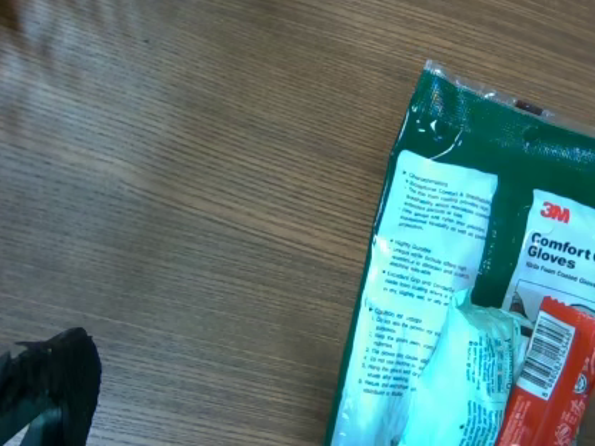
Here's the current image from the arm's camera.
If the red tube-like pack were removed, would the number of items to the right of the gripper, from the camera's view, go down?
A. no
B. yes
B
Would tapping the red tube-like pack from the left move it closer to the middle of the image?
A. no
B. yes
A
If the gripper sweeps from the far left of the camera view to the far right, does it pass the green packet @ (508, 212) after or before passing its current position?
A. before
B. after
B
